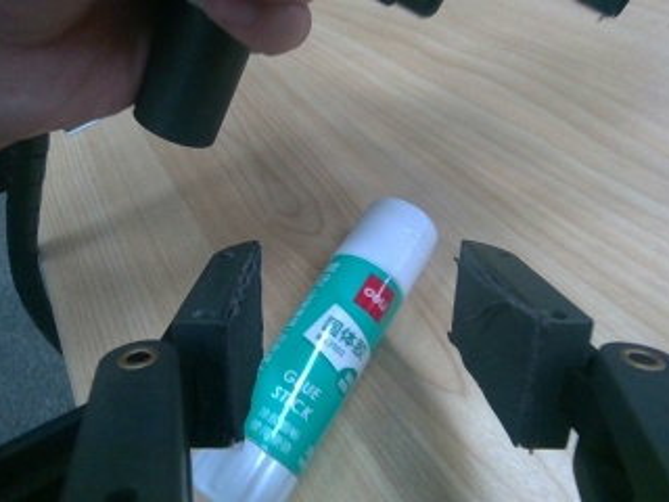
### Give the depth of pixel (193, 402) relative to the camera. Tell me briefly.
Roughly 72 millimeters.

### Tell me the distance between the camera and the glue stick located at (339, 339). Tell me briefly.
Its depth is about 117 millimeters.

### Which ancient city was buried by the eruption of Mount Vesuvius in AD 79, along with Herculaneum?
The ancient city of Pompeii was buried by that eruption.

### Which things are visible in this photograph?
The photograph shows a glue stick, a wooden-patterned surface, black gripper jaws, part of a hand holding a dark cylindrical object, and a black cable-like item.

### please estimate depth for pixel (486, 141)
Tell me briefly.
I'd say 191 millimeters.

### In this picture, how far from the camera is pixel (325, 316)? Tell me briefly.
Looks like 120 millimeters.

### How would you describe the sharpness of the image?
Slightly soft and grainy.

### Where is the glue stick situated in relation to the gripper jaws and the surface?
The glue stick is lying on the wooden-patterned surface, between the two black gripper jaws.

